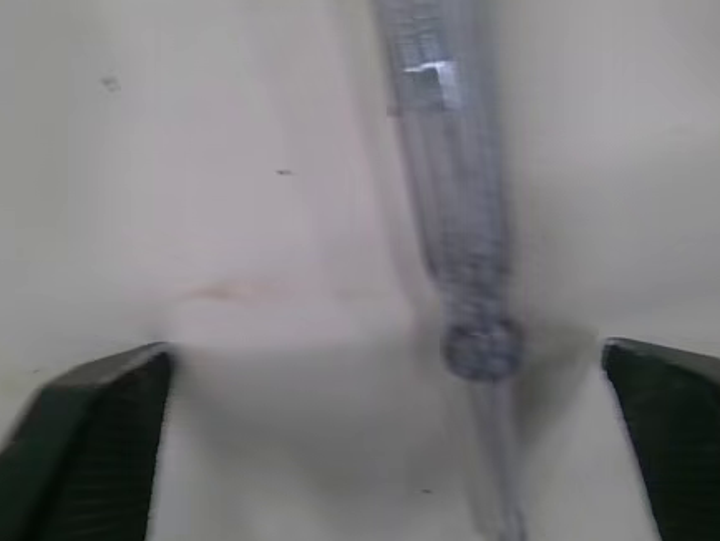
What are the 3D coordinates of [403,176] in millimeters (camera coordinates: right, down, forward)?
(6, -13, 90)

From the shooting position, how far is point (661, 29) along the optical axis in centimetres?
8.7

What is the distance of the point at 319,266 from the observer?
0.093 m

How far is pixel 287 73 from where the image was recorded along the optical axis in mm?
85

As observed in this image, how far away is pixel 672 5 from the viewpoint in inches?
3.40

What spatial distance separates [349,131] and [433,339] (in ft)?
0.108

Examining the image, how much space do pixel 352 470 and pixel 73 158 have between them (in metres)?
0.063

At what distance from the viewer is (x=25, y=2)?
0.079 meters

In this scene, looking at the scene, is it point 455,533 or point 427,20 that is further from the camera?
point 455,533

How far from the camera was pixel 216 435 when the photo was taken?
0.328ft

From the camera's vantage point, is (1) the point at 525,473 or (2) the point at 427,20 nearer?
(2) the point at 427,20

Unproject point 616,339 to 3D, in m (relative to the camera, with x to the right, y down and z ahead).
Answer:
(0.039, 0.010, 0.099)

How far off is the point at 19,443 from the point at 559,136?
0.076m

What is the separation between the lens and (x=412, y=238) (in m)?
0.093

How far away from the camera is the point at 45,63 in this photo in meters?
0.082
